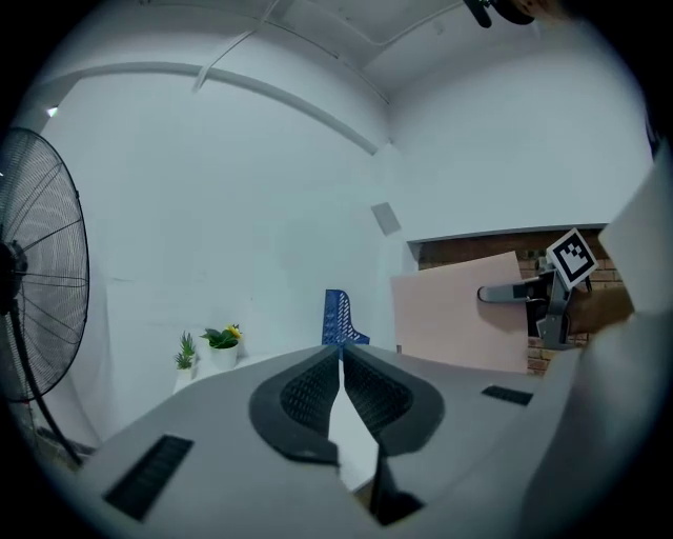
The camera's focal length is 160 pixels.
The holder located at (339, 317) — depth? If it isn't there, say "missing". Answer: 77.5 centimetres
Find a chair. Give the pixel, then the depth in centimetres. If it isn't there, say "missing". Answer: missing
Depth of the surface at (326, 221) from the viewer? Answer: 83.6 centimetres
